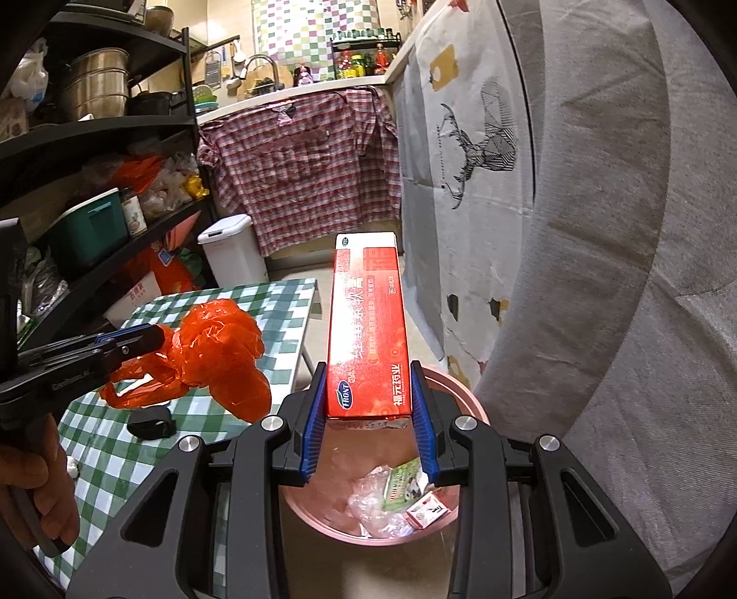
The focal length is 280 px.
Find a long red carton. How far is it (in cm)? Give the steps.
Pixel: (367, 352)
Edge pixels: (329, 326), (404, 325)
Apparent size = √((404 − 329)² + (326 − 325)²) = 75 px
Physical size ≈ 3.3 cm
Depth = focal length × physical size / apparent size = 280 × 3.3 / 75 = 12.3 cm
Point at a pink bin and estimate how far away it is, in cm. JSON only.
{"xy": [395, 452], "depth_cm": 47.2}
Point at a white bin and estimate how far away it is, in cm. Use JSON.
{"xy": [229, 242], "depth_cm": 93.4}
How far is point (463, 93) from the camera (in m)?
0.301
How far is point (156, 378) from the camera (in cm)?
16.0
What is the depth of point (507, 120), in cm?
24.4
